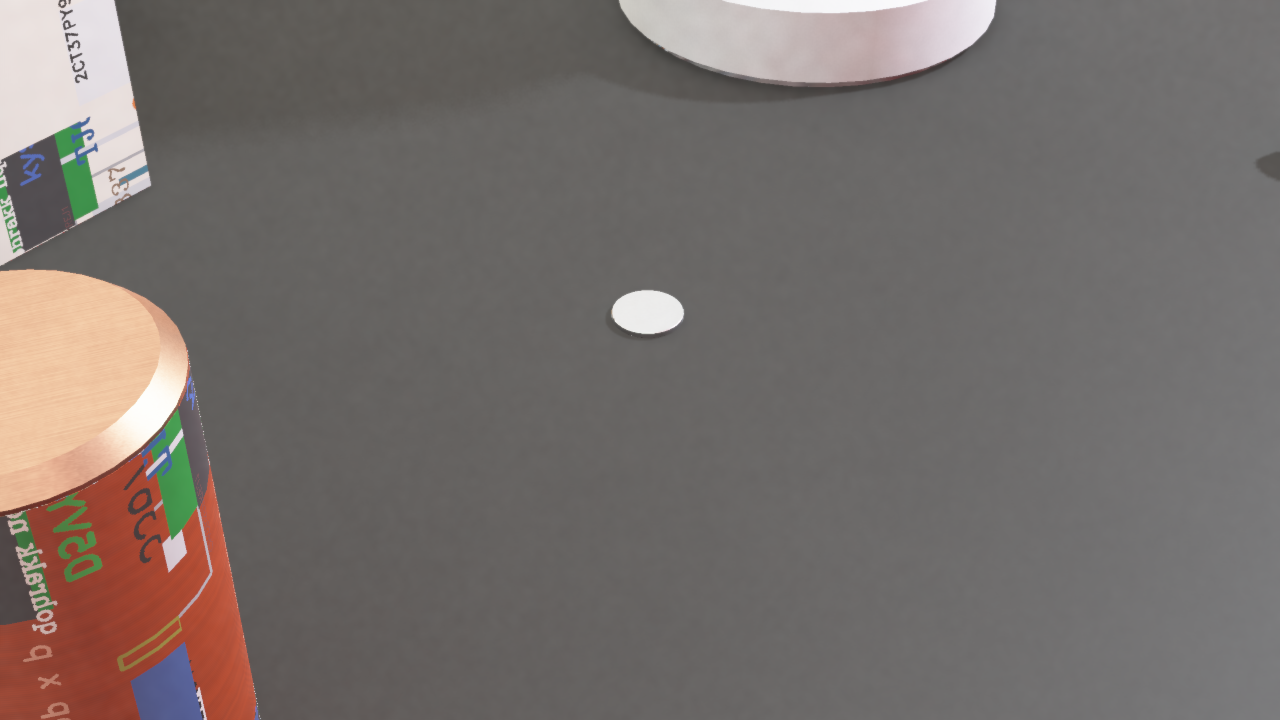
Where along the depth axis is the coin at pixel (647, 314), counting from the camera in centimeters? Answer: 51.1
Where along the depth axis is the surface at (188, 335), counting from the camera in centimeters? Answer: 50.5
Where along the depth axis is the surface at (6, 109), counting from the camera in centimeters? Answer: 51.0
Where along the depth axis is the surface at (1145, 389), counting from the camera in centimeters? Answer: 48.7
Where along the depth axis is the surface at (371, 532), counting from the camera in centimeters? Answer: 44.1
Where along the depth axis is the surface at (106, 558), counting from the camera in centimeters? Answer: 29.2
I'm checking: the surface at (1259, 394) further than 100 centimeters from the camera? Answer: no
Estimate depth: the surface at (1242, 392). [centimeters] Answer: 48.7
